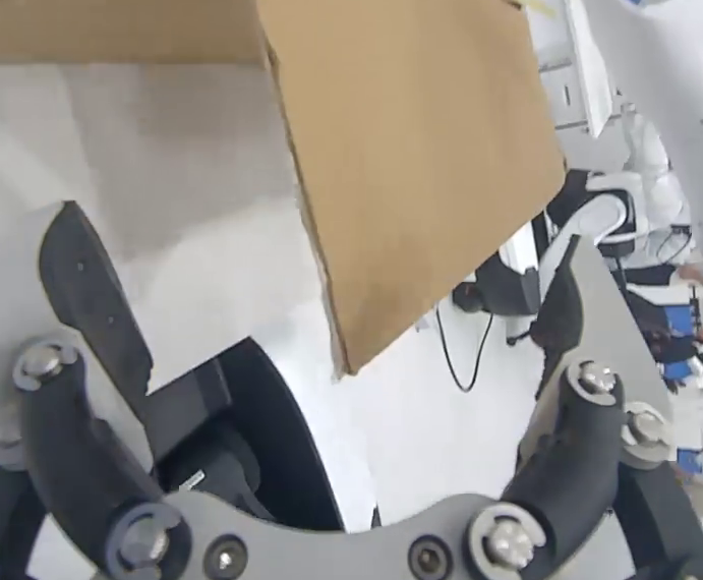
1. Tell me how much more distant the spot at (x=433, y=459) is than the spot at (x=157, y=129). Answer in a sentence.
The spot at (x=433, y=459) is more remote from the camera than the spot at (x=157, y=129) by 182.6 cm.
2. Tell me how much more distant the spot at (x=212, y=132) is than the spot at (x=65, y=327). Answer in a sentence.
The spot at (x=212, y=132) is more remote from the camera than the spot at (x=65, y=327) by 22.0 cm.
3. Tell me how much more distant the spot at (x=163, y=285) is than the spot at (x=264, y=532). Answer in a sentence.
The spot at (x=163, y=285) is more remote from the camera than the spot at (x=264, y=532) by 21.2 cm.
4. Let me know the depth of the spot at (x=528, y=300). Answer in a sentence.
The z-distance from the camera to the spot at (x=528, y=300) is 197.5 cm.
